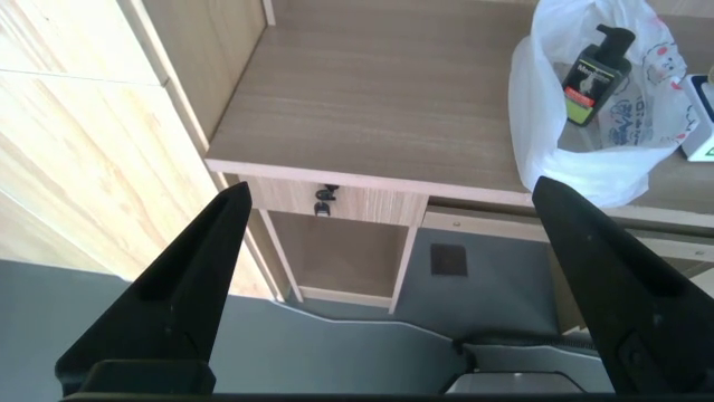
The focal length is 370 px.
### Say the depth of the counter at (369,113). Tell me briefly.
Close to 56 cm.

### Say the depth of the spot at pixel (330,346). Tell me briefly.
It's 105 cm away.

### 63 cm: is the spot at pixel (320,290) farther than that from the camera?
yes

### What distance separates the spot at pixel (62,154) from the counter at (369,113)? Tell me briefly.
Somewhere around 48 cm.

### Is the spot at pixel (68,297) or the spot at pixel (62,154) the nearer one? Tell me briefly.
Should be the spot at pixel (62,154).

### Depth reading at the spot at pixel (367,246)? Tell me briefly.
Looks like 108 cm.

